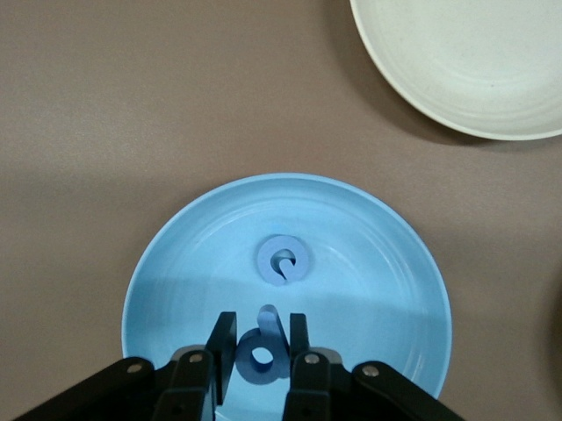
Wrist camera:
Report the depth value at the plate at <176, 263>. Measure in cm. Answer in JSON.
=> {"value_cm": 21.4}
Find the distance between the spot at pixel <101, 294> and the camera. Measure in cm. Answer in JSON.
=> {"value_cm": 22.9}
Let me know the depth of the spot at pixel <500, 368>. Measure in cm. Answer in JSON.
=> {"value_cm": 23.3}
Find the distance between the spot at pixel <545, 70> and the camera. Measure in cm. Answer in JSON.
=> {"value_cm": 21.5}
